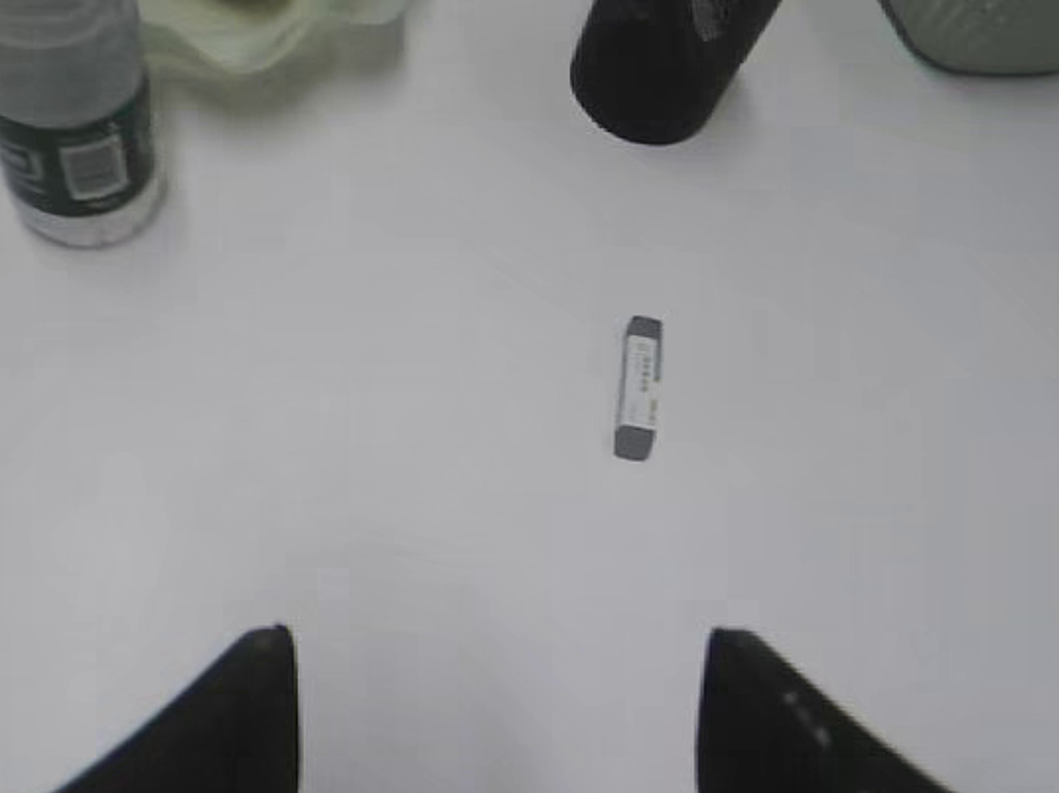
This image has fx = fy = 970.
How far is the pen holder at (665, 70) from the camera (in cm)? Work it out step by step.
True span ≈ 8.0 cm
Edge pixels: (570, 72), (736, 72)
Span in the image = 736 - 570 = 166 px
Depth = focal length × true span / span in the image = 970 × 8.0 / 166 = 46.7 cm
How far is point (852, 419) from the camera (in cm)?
45.0
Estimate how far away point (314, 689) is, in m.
0.354
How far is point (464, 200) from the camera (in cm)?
45.4
